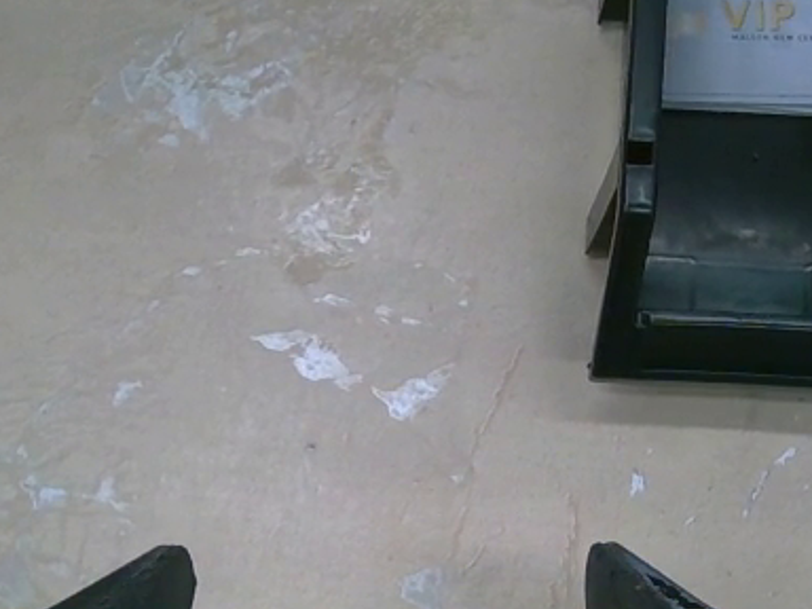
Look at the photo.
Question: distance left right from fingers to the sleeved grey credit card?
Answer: 0.133 meters right.

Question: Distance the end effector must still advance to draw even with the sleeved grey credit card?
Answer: Around 0.225 meters.

